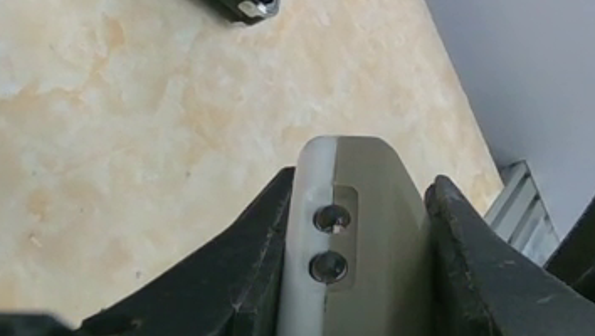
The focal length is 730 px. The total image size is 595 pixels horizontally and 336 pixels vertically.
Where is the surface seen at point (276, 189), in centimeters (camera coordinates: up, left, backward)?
(-0.4, 0.3, -13.3)

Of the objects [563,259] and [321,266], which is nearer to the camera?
[321,266]

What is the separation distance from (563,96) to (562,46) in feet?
0.191

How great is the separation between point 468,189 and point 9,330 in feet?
2.325

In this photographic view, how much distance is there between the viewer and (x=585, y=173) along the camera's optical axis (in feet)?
2.667

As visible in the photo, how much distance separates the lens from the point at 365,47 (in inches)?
24.89

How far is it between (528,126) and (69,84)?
0.584 m

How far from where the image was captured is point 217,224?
1.453 ft

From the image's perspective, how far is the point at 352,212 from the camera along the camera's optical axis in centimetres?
10.5

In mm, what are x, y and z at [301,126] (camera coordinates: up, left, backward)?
(31, -4, -531)

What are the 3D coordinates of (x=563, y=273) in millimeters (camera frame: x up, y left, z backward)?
(-23, -59, -159)

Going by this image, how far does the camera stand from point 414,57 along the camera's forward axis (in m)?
0.705

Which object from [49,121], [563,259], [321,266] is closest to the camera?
[321,266]

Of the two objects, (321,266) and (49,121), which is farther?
(49,121)

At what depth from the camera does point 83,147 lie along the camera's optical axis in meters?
0.383

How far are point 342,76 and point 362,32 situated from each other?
0.220 ft

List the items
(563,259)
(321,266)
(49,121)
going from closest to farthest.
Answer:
(321,266) < (563,259) < (49,121)

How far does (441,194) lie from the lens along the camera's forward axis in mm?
129

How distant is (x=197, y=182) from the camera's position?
0.438 meters

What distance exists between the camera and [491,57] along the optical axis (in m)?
0.812

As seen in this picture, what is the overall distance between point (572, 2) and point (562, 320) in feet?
2.434

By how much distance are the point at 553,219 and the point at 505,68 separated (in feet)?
0.644
